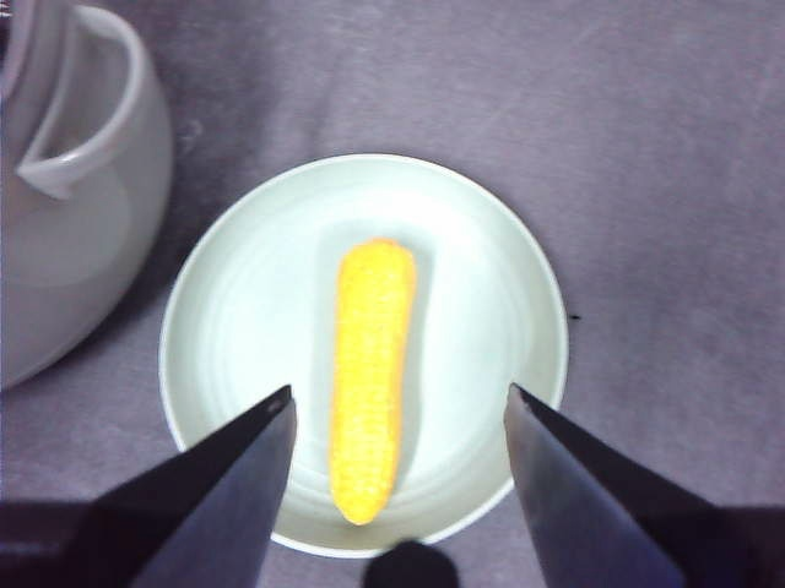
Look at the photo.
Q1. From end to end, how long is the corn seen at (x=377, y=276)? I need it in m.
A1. roughly 0.133 metres

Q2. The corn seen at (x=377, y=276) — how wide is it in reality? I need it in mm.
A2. roughly 32 millimetres

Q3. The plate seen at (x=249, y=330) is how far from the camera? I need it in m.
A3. roughly 0.298 metres

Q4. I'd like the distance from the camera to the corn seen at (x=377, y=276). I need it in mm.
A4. roughly 266 millimetres

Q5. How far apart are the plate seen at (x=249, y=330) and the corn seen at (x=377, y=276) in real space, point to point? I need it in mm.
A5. roughly 83 millimetres

